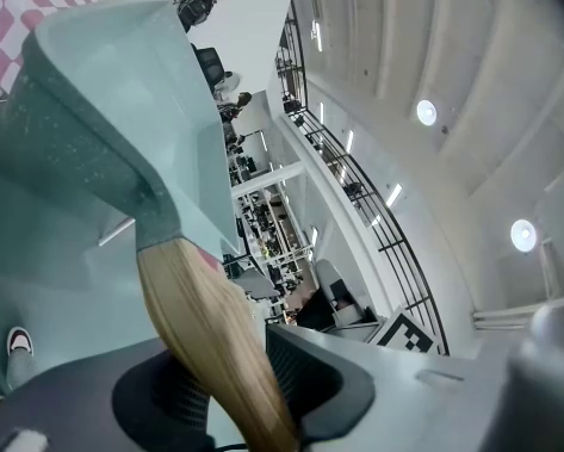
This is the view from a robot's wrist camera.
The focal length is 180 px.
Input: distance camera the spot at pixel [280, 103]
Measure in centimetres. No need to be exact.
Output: 542 centimetres
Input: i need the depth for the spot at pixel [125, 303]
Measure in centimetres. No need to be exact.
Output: 87 centimetres
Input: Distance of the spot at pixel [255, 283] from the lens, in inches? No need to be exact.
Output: 76 inches
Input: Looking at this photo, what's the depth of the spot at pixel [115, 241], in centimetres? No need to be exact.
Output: 93 centimetres
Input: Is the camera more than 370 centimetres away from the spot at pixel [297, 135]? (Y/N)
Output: Y
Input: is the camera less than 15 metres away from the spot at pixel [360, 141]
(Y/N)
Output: Y
